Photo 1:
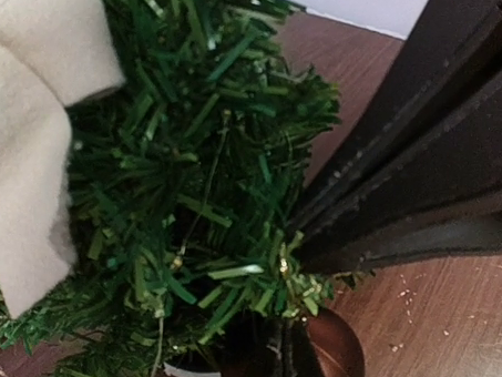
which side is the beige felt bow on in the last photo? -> left
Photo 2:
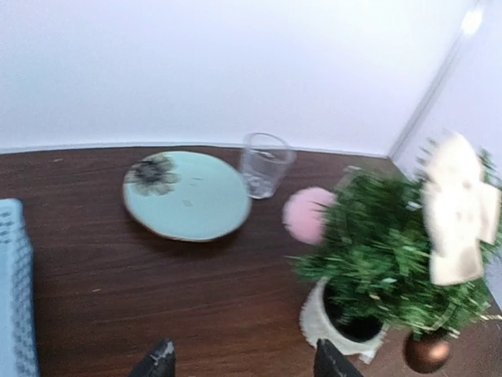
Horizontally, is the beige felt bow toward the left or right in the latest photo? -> right
